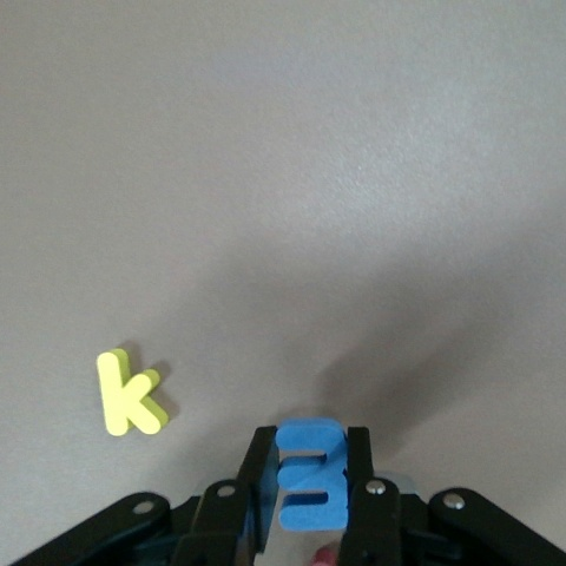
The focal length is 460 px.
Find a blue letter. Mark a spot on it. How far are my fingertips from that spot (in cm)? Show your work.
Where the fingertips would meet: pixel (312, 451), depth ≈ 16.4 cm
Blue letter: pixel (311, 473), depth ≈ 14.2 cm
Ahead = object depth - fingertip depth = 14.2 - 16.4 = -2.2 cm
Right of the fingertips ≈ 0.1 cm
Down from the fingertips ≈ -0.1 cm
Straight-line distance = √(ahead² + right² + down²) = √((-2.2)² + 0.1² + (-0.1)²) = 2.2 cm
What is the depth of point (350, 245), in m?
0.170
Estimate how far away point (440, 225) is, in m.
0.167
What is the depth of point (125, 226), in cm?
17.4
